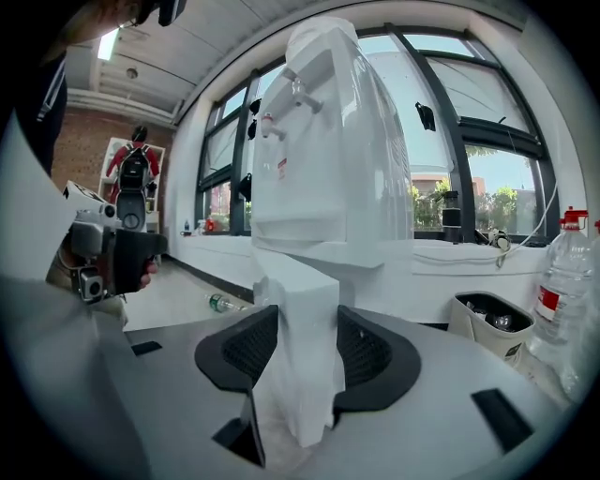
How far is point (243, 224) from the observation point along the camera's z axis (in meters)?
1.277

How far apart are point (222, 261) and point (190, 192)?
4.718 feet

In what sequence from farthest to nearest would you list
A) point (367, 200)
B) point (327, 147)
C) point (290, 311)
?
point (327, 147)
point (367, 200)
point (290, 311)

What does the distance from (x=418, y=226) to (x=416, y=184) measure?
0.240 m

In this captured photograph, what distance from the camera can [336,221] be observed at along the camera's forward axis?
0.468ft

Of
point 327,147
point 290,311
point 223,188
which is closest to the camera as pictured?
point 290,311

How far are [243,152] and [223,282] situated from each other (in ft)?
3.993

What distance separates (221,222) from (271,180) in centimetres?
147.3

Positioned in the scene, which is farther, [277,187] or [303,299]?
[277,187]

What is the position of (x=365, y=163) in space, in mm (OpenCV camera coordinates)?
(55, -73, 121)

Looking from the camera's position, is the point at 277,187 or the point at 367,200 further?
the point at 277,187

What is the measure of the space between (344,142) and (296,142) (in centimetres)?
14.6

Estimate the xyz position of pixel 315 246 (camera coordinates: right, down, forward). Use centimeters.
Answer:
(0.9, 0.7, 16.5)

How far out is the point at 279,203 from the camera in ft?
0.906

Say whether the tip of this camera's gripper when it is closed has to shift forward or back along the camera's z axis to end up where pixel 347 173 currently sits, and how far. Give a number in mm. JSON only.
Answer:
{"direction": "forward", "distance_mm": 28}

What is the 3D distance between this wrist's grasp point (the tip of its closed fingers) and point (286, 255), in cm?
10.7

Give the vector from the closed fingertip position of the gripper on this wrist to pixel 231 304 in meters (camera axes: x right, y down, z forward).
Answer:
(-0.418, 0.305, 0.585)

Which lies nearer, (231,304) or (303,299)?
(303,299)

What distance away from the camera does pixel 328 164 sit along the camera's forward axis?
0.183 metres

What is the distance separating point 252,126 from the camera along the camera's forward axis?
1.146 meters

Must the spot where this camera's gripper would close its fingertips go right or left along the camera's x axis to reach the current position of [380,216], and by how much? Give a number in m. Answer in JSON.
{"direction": "right", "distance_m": 0.079}

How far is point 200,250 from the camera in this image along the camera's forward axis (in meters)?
1.047

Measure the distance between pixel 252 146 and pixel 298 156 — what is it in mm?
1316

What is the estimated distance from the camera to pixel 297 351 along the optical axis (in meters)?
0.095

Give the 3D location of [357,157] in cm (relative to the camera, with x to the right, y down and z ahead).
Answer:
(4.9, -8.1, 12.5)

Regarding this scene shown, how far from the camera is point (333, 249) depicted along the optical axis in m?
0.148

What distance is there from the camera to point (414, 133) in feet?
1.985
